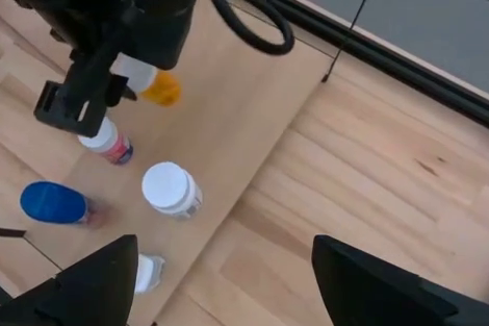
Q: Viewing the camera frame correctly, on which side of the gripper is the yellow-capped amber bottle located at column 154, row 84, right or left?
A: left
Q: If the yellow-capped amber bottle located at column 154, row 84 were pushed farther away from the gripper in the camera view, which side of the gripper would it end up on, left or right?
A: left
